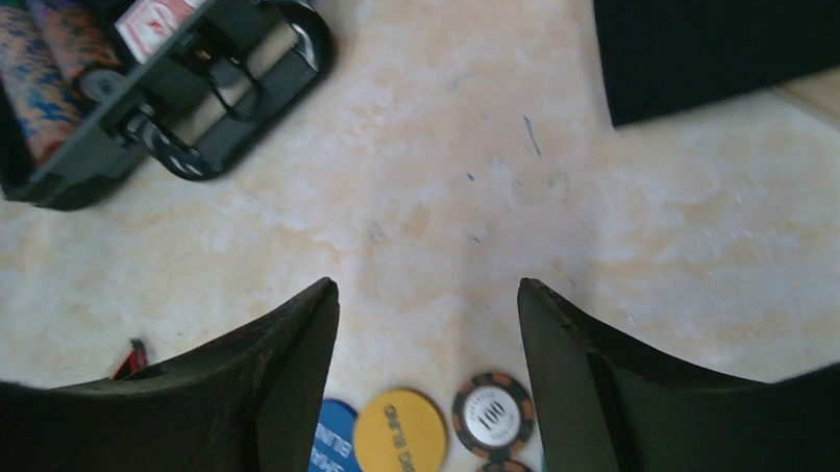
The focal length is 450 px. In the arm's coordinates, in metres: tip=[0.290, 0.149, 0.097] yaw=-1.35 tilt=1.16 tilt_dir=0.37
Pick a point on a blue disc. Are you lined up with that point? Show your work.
Blue disc: at (332, 451)
Going straight down, the gripper lands at: (486, 307)
Gap right in the image ≈ -0.083 m
Gap up in the image ≈ -0.072 m
Image right, in the arm's axes = (cos(yaw), sin(yaw)) = (cos(-1.35), sin(-1.35)) = (0.219, -0.976)
Image up, in the arm's axes = (-sin(yaw), cos(yaw)) = (0.976, 0.219)
Move = gap right × image right + gap up × image up = -0.083 × (0.219, -0.976) + (-0.072) × (0.976, 0.219) = (-0.088, 0.065) m
New position = tip + move = (0.290, 0.149) + (-0.088, 0.065) = (0.202, 0.214) m
Distance to move = √((-0.088)² + 0.065²) = 0.109 m
Lined up (within 0.02 m)? 0.109 ≥ 0.02, so no
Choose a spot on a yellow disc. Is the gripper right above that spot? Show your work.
Yellow disc: at (400, 435)
Going straight down, the gripper lands at: (486, 307)
Gap right in the image ≈ -0.045 m
Gap up in the image ≈ -0.062 m
Image right, in the arm's axes = (cos(yaw), sin(yaw)) = (cos(-1.35), sin(-1.35)) = (0.219, -0.976)
Image up, in the arm's axes = (-sin(yaw), cos(yaw)) = (0.976, 0.219)
Move = gap right × image right + gap up × image up = -0.045 × (0.219, -0.976) + (-0.062) × (0.976, 0.219) = (-0.070, 0.030) m
New position = tip + move = (0.290, 0.149) + (-0.070, 0.030) = (0.220, 0.179) m
Distance to move = √((-0.070)² + 0.030²) = 0.076 m
Lined up (within 0.02 m)? 0.076 ≥ 0.02, so no
